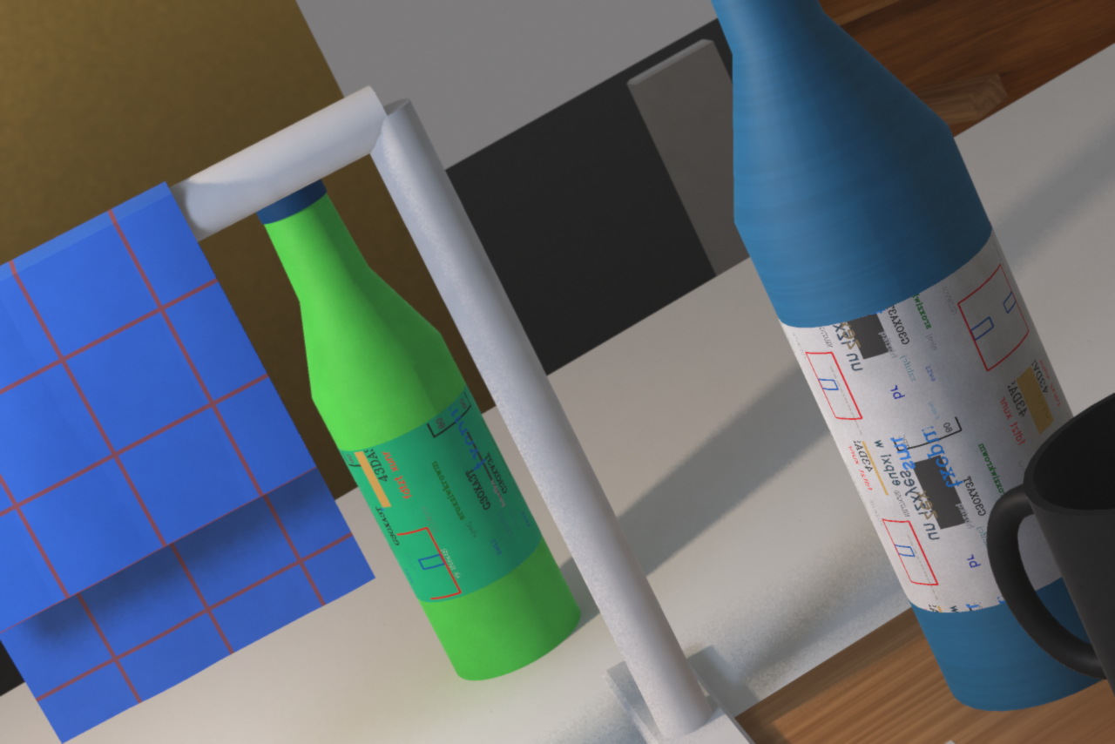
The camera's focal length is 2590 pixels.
Question: How much distance separates the camera from the bottle at x=420, y=451 in millimetres?
Answer: About 1063 mm

Question: how much behind the spot at x=320, y=503 is the spot at x=469, y=622
[millimetres]
Answer: About 176 mm

Question: What distance separates the spot at x=441, y=419 from the camera in millimetres?
Answer: About 1065 mm

